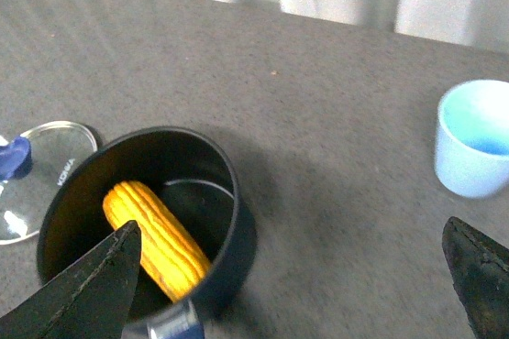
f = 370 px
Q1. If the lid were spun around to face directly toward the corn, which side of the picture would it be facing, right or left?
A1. Right.

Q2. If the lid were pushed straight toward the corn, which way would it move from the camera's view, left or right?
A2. Right.

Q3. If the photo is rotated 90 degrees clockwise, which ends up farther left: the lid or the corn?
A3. The corn.

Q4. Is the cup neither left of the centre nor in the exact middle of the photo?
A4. Yes.

